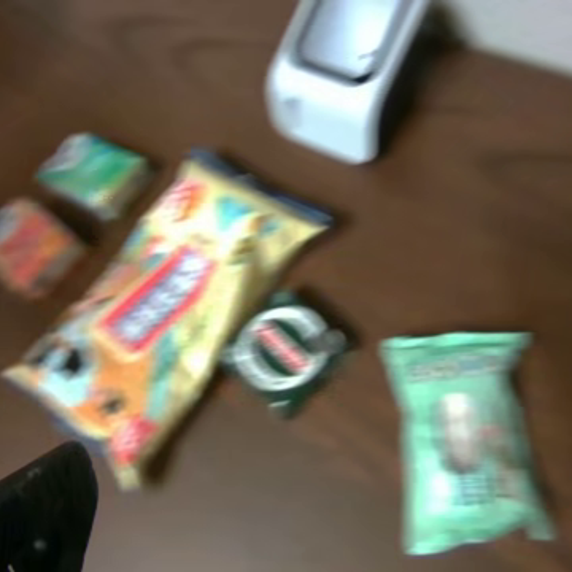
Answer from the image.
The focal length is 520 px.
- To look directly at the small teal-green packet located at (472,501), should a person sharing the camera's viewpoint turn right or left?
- Right
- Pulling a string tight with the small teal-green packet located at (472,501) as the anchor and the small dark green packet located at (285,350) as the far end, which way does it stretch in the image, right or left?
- Left
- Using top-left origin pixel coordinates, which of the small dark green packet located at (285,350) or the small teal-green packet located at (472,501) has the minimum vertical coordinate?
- The small dark green packet
